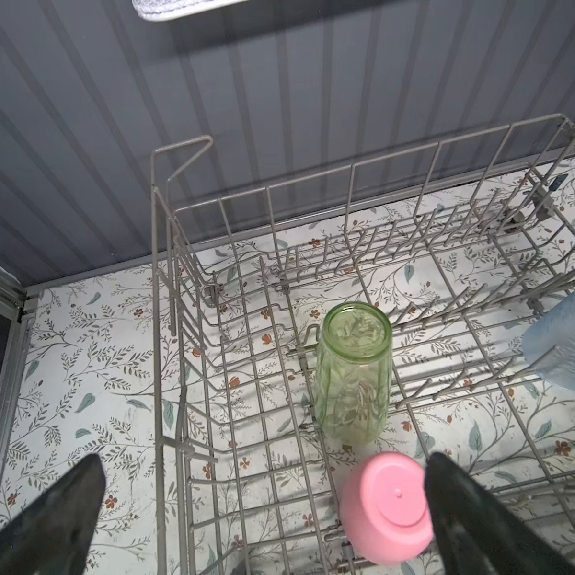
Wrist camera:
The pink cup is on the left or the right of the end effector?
Right
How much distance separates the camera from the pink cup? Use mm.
~240 mm
